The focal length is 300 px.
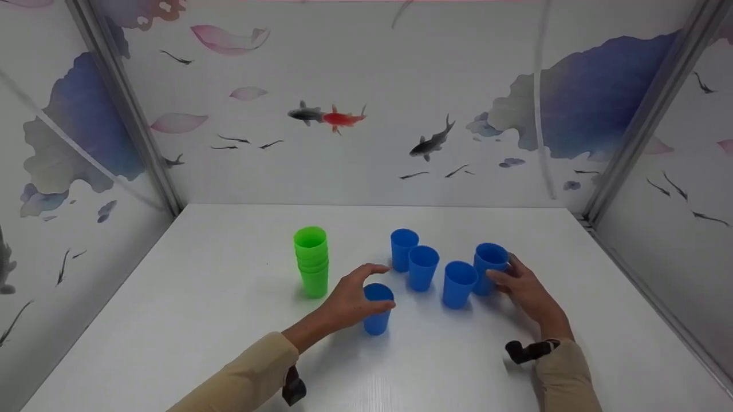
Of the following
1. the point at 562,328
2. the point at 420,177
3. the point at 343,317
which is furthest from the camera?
the point at 420,177

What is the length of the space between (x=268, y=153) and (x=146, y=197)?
33.8cm

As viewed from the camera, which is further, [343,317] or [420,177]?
[420,177]

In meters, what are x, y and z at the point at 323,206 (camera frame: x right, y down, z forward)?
(-0.111, 0.002, 0.891)

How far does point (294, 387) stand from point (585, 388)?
0.407 meters

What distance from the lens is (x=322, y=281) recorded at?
603mm

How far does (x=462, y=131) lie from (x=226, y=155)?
62.2 centimetres

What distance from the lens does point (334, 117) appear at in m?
0.752

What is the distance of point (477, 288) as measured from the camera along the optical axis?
63.7 centimetres

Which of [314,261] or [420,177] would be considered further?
[420,177]

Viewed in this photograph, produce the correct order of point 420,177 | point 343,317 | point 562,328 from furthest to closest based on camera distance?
point 420,177, point 562,328, point 343,317

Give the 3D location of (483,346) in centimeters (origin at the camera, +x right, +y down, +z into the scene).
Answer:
(21.8, 25.2, 54.2)

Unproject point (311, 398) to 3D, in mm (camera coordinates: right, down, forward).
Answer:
(-76, 299, 470)

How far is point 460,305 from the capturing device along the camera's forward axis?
60.4cm

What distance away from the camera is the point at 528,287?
54.8cm

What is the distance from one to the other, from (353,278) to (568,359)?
33.9 cm

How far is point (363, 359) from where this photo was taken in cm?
52.3

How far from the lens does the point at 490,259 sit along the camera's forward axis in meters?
0.584

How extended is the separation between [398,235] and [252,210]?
45.7 centimetres

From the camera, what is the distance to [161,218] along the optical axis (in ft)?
2.762

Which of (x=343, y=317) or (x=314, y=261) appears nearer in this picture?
(x=343, y=317)

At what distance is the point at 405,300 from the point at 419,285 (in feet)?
0.136

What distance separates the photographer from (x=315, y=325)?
432 mm
